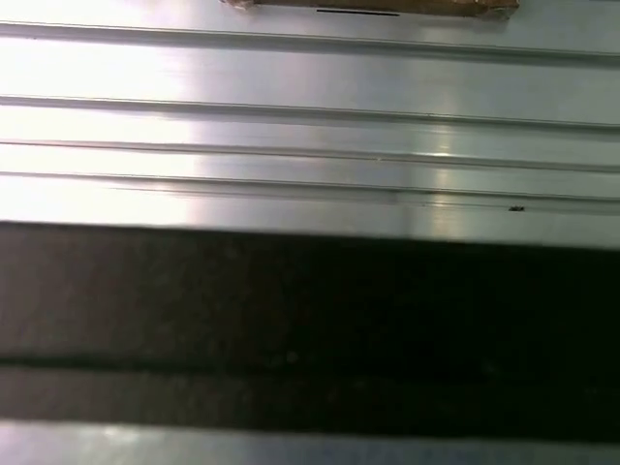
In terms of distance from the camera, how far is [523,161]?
207 mm

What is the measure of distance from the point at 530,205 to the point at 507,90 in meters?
0.06

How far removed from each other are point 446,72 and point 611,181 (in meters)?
0.11

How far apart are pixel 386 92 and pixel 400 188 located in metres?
0.05

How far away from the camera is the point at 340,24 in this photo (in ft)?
0.67

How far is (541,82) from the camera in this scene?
205 millimetres

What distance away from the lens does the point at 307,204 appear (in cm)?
20.8

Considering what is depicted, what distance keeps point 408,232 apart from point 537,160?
8.0 cm

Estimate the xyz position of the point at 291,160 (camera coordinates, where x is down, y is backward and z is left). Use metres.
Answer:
(-0.041, -0.207, 0.009)

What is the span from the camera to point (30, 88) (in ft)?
0.66

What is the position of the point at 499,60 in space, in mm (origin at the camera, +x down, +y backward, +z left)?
(-95, -205, -103)

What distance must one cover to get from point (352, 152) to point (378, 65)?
48 millimetres

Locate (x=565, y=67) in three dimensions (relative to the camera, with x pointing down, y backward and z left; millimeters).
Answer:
(-92, -206, -139)

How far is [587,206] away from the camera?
0.687 ft

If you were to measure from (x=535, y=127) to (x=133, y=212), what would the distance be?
222 millimetres

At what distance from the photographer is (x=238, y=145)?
206mm

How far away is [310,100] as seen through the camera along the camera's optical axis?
0.20 meters

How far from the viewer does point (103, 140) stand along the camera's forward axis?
0.673ft
